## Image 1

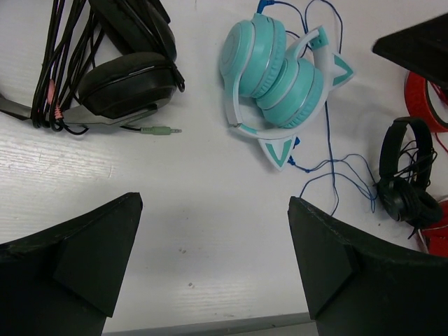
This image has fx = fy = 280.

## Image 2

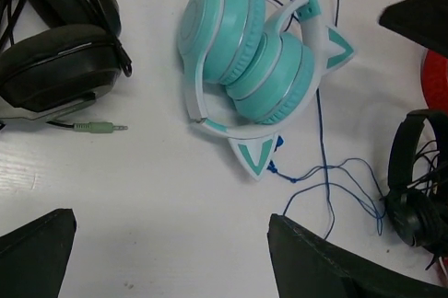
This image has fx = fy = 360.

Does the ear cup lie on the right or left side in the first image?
Left.
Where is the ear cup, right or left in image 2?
Left.
